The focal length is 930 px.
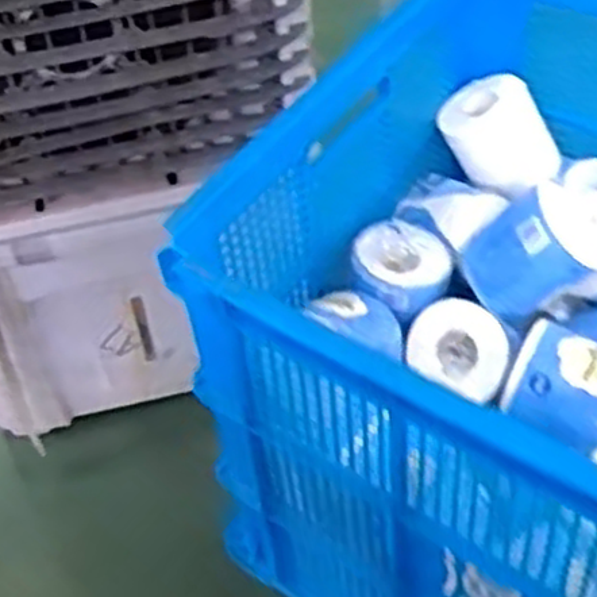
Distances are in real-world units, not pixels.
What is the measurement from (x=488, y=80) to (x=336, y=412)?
487 mm

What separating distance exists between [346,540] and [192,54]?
695 millimetres

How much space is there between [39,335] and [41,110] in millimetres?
467

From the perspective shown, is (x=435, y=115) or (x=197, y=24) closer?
(x=435, y=115)

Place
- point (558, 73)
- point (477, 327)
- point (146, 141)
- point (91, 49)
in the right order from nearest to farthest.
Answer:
point (477, 327)
point (558, 73)
point (91, 49)
point (146, 141)

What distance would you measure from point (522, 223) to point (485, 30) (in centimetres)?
24.1

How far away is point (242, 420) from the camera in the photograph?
854mm

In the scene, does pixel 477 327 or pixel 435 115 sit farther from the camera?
pixel 435 115

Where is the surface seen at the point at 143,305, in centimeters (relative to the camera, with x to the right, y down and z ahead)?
(-26.8, 1.0, 160.4)

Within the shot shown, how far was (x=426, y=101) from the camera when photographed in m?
1.047

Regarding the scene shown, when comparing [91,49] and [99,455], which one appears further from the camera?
[99,455]

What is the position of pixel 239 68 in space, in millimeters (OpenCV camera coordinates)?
(-84, -331, 1302)

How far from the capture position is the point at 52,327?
5.176 feet

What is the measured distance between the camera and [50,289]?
1.497 m

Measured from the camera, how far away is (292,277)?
0.957m

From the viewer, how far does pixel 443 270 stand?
0.982 m

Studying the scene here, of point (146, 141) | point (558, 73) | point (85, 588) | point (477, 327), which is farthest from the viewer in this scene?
point (85, 588)

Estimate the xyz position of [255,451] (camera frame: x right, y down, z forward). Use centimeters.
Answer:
(-4.1, 14.0, 89.1)

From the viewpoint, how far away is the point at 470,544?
77.4 centimetres

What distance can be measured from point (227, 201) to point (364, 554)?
36.5 centimetres

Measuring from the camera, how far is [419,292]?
3.208ft

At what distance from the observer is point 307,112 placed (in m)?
0.846

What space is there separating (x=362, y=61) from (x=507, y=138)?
249 mm
